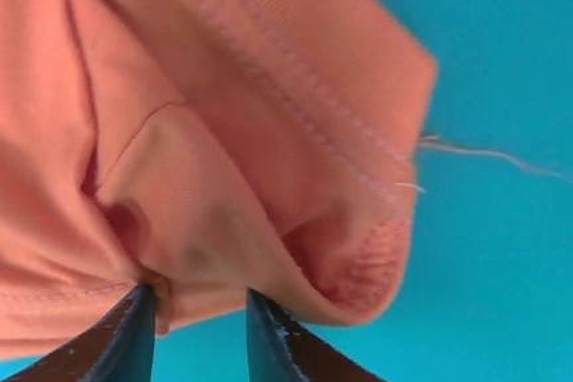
Figure out the distance from the fingertips to the orange cloth at (226, 228). I need it in mm.
The orange cloth at (226, 228) is located 32 millimetres from the end effector's fingertips.
